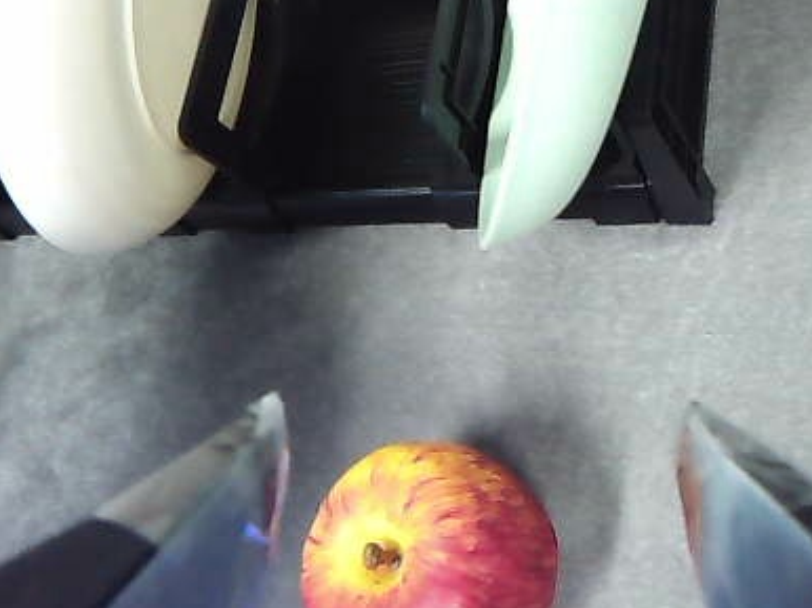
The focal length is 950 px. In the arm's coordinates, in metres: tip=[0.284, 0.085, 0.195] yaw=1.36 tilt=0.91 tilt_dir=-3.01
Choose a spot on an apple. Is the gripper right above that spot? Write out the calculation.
Apple: pixel (432, 554)
Where the gripper would land: (719, 592)
Gap right in the picture ≈ -0.065 m
Gap up in the picture ≈ 0.004 m
Picture right, in the arm's axes = (cos(yaw), sin(yaw)) = (cos(1.36), sin(1.36)) = (0.209, 0.978)
Picture up, in the arm's axes = (-sin(yaw), cos(yaw)) = (-0.978, 0.209)
Move = gap right × picture right + gap up × picture up = -0.065 × (0.209, 0.978) + 0.004 × (-0.978, 0.209) = (-0.017, -0.063) m
Target = tip + move = (0.284, 0.085) + (-0.017, -0.063) = (0.267, 0.022) m
Length of the move = √((-0.017)² + (-0.063)²) = 0.065 m
Lined up (within 0.02 m)? 0.065 ≥ 0.02, so no
